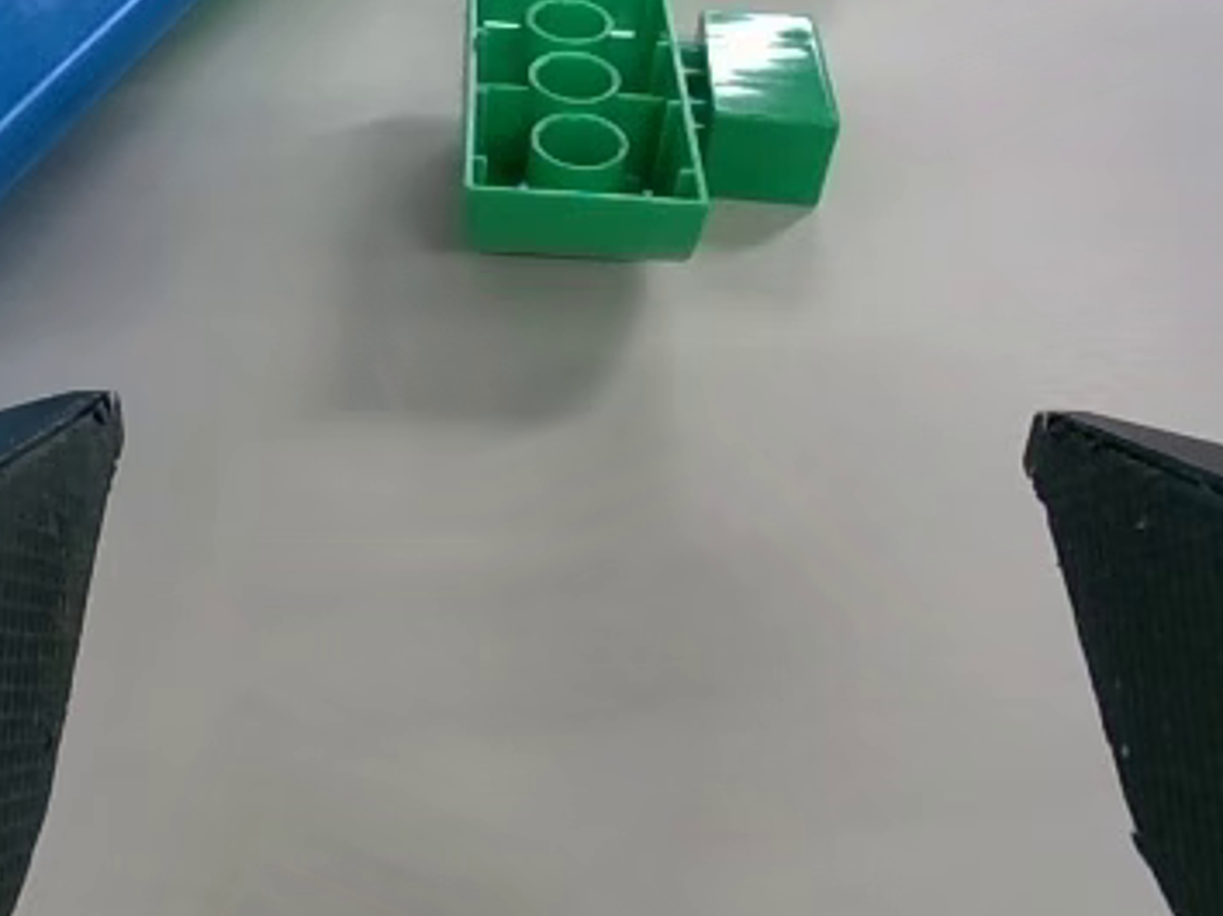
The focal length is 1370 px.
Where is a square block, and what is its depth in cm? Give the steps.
Pixel: (585, 164)
Endpoints: (468, 104), (693, 111)
Size in the image = √((693 - 468)² + (111 - 104)²) = 225 px
Actual size ≈ 3.1 cm
Depth = focal length × actual size / size in the image = 1370 × 3.1 / 225 = 18.9 cm
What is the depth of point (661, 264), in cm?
20.0
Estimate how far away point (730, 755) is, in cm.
14.1
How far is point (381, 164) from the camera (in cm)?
21.3
